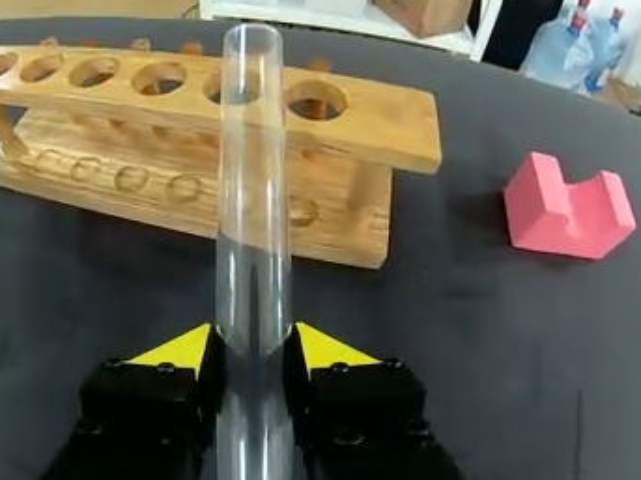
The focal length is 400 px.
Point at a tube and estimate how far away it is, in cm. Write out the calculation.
Location: (253, 324)
Edges: (217, 327), (290, 326)
Span in pixels = √((290 − 217)² + (327 − 326)²) = 73 px
True span ≈ 1.9 cm
Depth = focal length × true span ÷ span in pixels = 400 × 1.9 ÷ 73 = 10.4 cm
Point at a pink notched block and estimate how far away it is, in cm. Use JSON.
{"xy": [557, 217], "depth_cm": 16.7}
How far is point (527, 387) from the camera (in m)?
0.148
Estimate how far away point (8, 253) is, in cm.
18.5
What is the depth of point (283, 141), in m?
0.123
